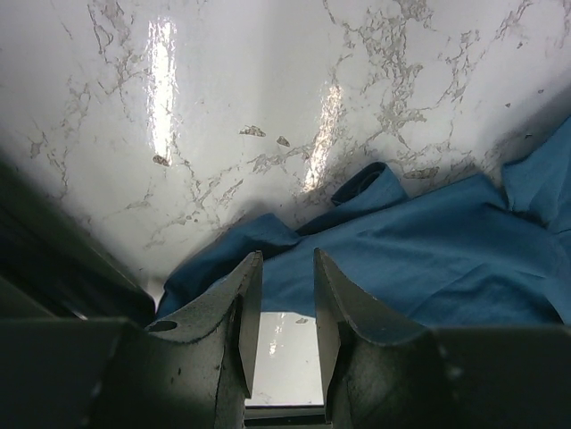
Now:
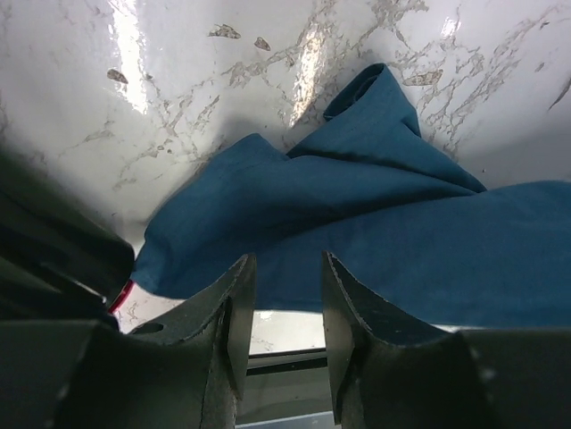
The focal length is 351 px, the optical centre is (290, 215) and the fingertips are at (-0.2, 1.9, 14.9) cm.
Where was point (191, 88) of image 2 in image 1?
[220, 172]
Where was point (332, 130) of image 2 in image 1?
[339, 211]
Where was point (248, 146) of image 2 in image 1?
[263, 223]
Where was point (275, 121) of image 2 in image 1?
[289, 201]
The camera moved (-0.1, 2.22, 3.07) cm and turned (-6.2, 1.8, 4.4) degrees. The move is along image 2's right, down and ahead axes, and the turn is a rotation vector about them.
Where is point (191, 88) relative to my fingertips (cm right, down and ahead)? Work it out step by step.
Same point in image 1: (220, 172)
Lens distortion: small
With the camera's turn undone = (220, 172) rotated by (6.2, -1.8, -4.4) degrees = (202, 138)
Shift in y = 138 - 88 = 50 px
Pixels from centre = 138 - 215 = -77 px
Depth = (focal length * move down - pixels from centre * move ahead) / shift = (351 * 2.22 - (-77) * 3.07) / 50 = (779.22 - (-236.39)) / 50 = 1015.61 / 50 = 20.3 cm
Right of the camera = (x - centre x) * depth / focal length = (191 - 290) * 20.3 / 351 = -5.7 cm
Down from the camera = (y - centre y) * depth / focal length = (88 - 215) * 20.3 / 351 = -7.3 cm
Offset = (right, down, depth) - fingertips = (-5.7, -7.3, 20.3) - (-0.2, 1.9, 14.9) = (-5.5, -9.2, 5.4) cm
Between the fingers? no
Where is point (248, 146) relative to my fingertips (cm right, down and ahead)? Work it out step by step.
Same point in image 1: (263, 223)
Lens distortion: small
With the camera's turn undone = (263, 223) rotated by (6.2, -1.8, -4.4) degrees = (251, 187)
Shift in y = 187 - 146 = 41 px
Pixels from centre = 187 - 215 = -28 px
Depth = (focal length * move down - pixels from centre * move ahead) / shift = (351 * 2.22 - (-28) * 3.07) / 41 = (779.22 - (-85.96)) / 41 = 865.18 / 41 = 21.1 cm
Right of the camera = (x - centre x) * depth / focal length = (248 - 290) * 21.1 / 351 = -2.5 cm
Down from the camera = (y - centre y) * depth / focal length = (146 - 215) * 21.1 / 351 = -4.1 cm
Offset = (right, down, depth) - fingertips = (-2.5, -4.1, 21.1) - (-0.2, 1.9, 14.9) = (-2.3, -6.0, 6.2) cm
Between the fingers? no
